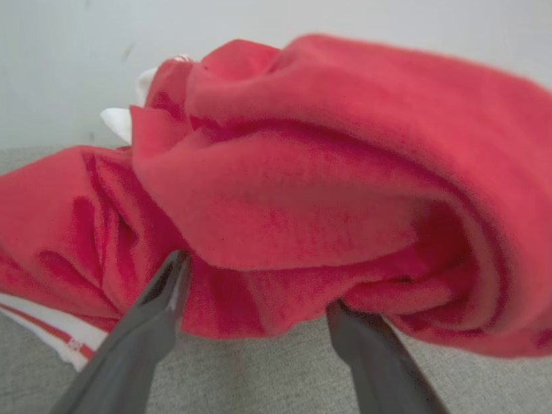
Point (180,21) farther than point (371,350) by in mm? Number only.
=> 210
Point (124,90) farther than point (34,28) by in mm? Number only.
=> 59
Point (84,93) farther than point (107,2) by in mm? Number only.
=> 39
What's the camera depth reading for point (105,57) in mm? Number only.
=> 279
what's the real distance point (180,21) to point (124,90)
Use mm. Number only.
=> 80
